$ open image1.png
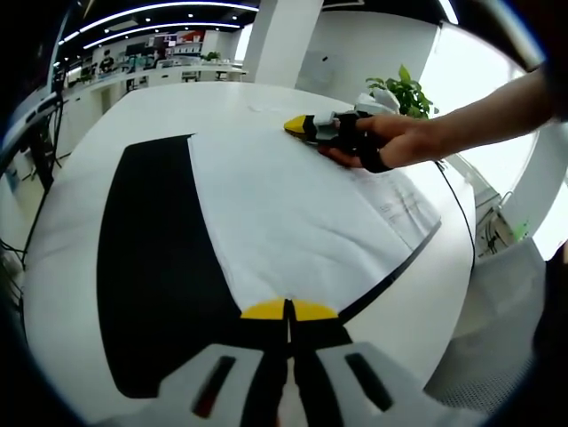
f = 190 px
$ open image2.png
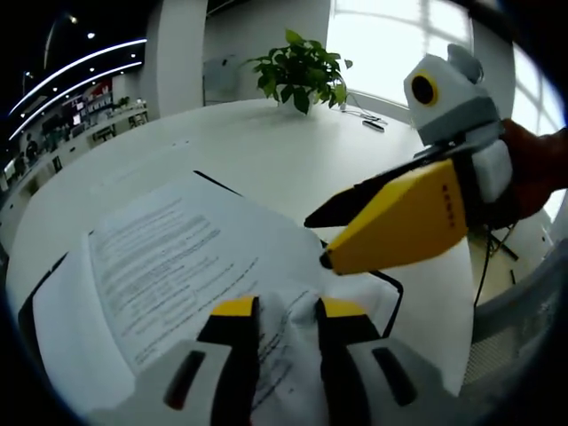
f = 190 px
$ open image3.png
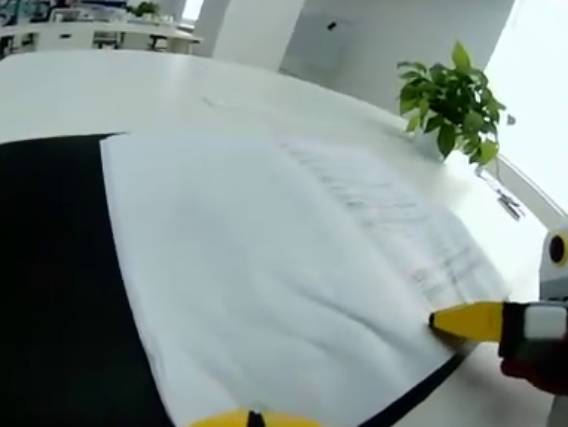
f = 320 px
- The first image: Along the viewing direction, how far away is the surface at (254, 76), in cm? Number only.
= 215.7
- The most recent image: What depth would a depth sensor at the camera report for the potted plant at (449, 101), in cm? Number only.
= 79.7
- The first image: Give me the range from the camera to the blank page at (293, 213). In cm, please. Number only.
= 18.4
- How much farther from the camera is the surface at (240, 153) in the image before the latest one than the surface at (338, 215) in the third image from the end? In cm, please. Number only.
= 13.8
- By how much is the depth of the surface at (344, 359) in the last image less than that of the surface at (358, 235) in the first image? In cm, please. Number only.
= 3.3
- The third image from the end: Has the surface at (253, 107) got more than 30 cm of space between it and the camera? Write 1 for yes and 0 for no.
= 1
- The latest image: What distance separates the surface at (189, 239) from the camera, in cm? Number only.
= 18.7
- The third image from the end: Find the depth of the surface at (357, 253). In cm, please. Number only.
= 16.5
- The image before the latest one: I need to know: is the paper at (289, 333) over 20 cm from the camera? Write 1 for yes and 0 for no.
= 0
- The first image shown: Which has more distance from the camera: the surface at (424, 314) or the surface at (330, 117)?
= surface at (330, 117)
